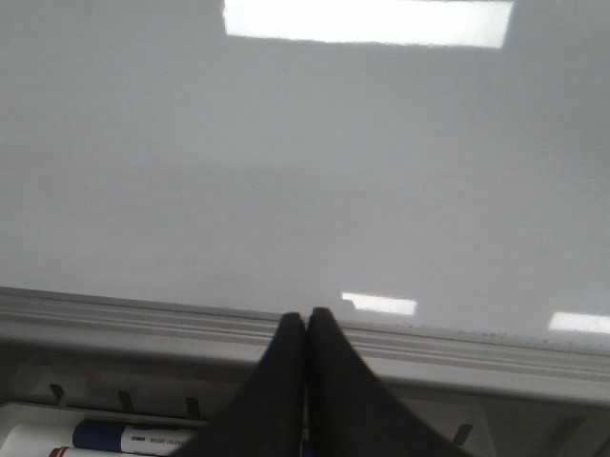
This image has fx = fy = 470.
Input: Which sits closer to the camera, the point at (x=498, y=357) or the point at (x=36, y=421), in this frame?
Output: point at (x=498, y=357)
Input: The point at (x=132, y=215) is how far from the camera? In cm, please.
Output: 18.2
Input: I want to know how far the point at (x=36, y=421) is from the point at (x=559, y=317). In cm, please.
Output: 30.1
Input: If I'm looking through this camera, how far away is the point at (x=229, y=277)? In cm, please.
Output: 18.1
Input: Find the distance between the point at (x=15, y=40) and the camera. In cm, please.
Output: 18.5
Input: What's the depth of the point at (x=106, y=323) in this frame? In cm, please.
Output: 16.8
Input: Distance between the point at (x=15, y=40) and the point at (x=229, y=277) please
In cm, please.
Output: 12.6
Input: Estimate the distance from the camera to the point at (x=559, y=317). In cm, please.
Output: 18.5
